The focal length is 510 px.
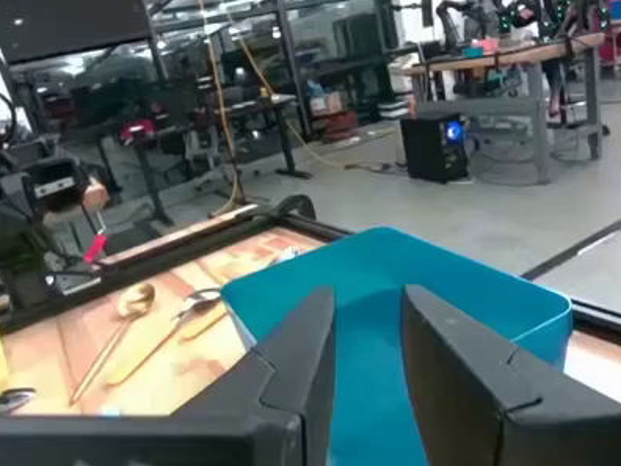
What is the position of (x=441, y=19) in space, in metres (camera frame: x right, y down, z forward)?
(0.973, -1.583, 3.721)

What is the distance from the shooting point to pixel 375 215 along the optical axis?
317.9 centimetres

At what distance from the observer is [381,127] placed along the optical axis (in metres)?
5.19

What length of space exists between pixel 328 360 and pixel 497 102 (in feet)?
11.42

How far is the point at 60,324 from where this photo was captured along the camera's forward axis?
60.6cm

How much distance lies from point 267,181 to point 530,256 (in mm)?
2509

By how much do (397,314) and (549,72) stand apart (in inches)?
129.77

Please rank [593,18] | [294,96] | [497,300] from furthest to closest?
[294,96], [593,18], [497,300]

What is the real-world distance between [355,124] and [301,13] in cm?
114.0

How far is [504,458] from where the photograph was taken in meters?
0.06

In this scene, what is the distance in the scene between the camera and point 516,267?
2.22m

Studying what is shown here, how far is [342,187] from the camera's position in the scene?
12.639ft

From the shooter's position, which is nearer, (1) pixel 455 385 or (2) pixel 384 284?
(1) pixel 455 385

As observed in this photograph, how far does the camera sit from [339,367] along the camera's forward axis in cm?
40.9

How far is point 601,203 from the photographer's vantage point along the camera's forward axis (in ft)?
8.75

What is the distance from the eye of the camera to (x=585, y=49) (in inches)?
117.48

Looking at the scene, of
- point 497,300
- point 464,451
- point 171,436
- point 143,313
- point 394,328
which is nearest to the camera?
point 171,436

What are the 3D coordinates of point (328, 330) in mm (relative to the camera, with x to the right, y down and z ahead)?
(3, 16, 84)

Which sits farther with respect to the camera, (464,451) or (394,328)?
(394,328)

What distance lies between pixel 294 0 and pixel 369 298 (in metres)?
4.47

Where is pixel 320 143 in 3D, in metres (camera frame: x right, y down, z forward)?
(0.104, -0.875, 4.994)

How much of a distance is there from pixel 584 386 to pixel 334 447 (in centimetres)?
22.6
